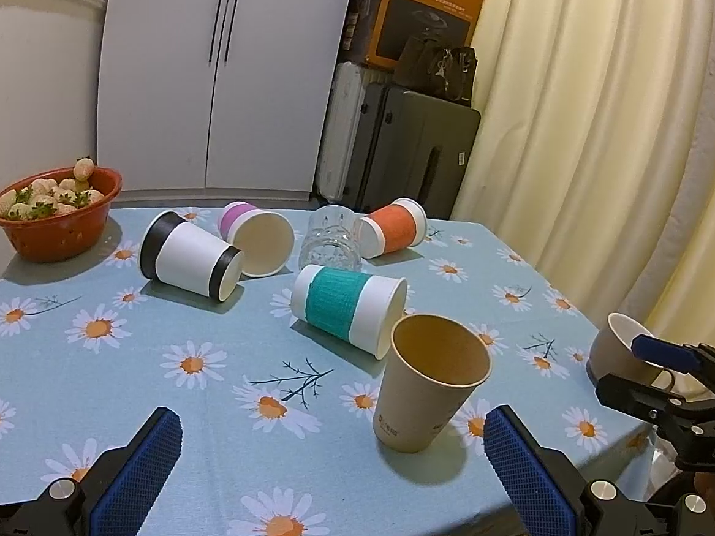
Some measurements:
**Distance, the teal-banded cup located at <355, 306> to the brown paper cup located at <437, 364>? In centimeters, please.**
8.5

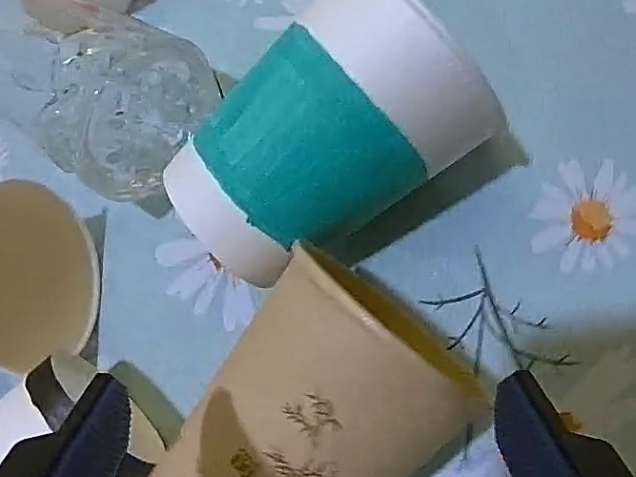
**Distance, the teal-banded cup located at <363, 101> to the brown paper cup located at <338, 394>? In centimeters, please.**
7.5

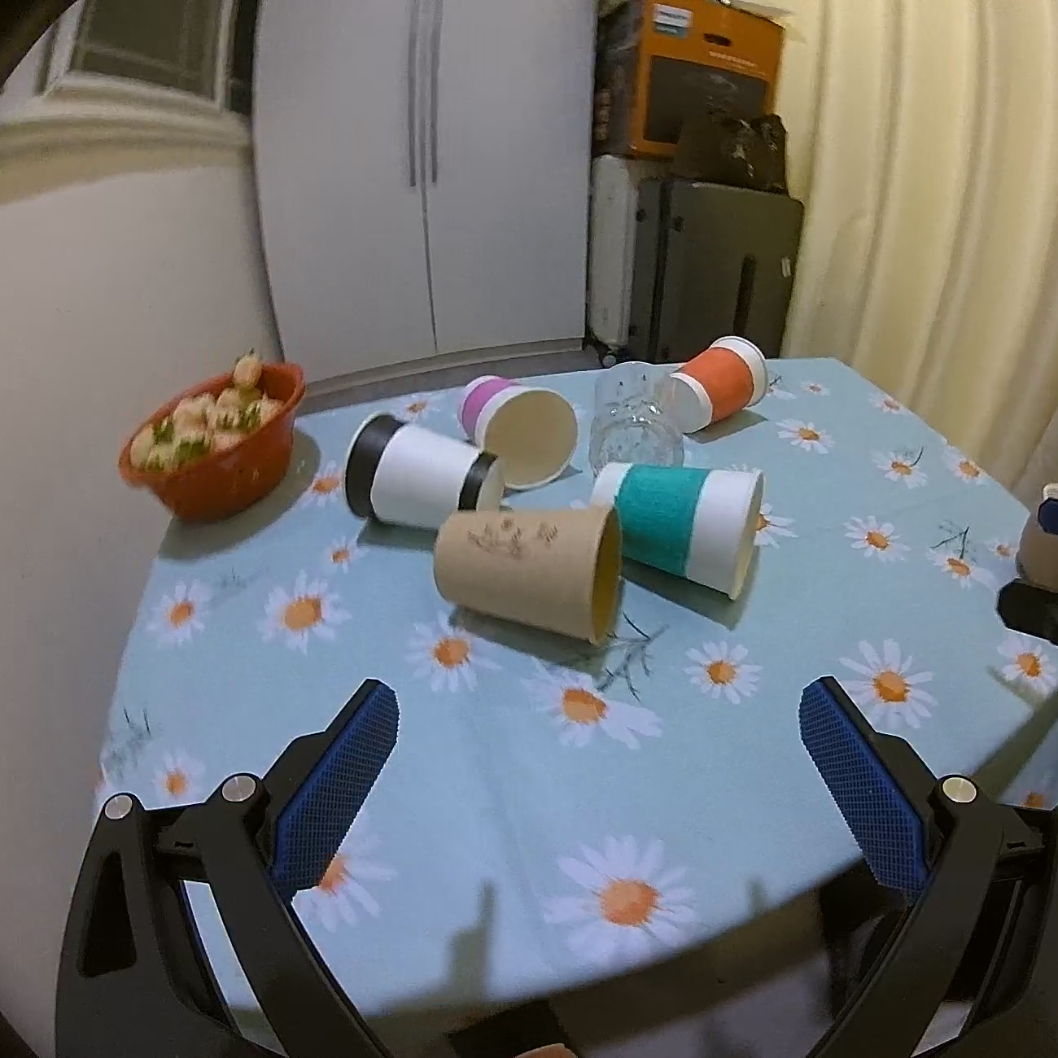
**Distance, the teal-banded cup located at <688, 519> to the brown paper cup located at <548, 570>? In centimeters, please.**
8.1

